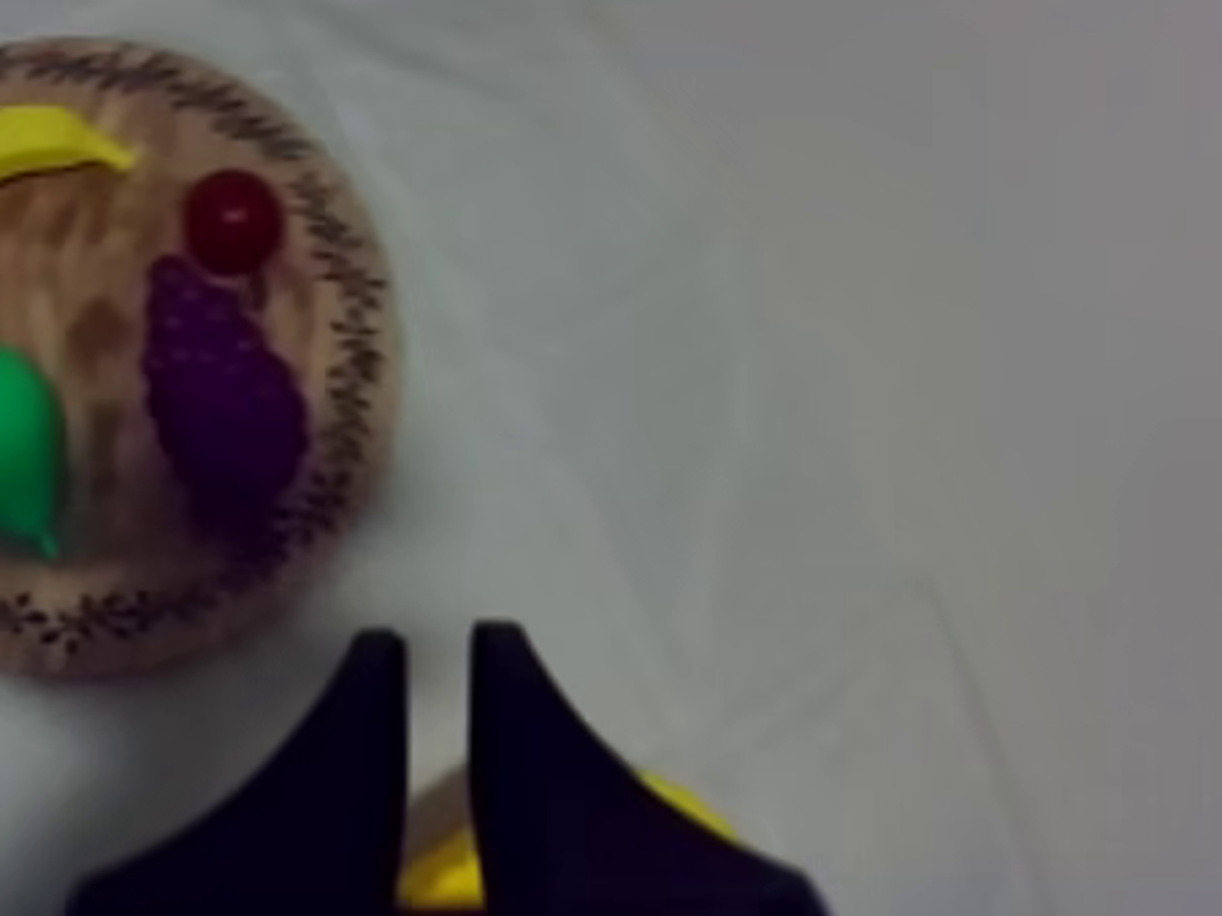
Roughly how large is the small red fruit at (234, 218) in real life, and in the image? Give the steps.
Real span: about 4.6 cm
Edge pixels: (234, 172), (234, 275)
Span in the image = 275 - 172 = 103 px
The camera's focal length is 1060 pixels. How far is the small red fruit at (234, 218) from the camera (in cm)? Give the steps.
Depth = focal length * real span / span in the image = 1060 * 4.6 / 103 = 47.3 cm
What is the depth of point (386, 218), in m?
0.506
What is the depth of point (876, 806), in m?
0.515
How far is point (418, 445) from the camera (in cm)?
48.3
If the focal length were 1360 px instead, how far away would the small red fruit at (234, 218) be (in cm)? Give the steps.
Depth = focal length * real span / span in the image = 1360 * 4.6 / 103 = 60.7 cm
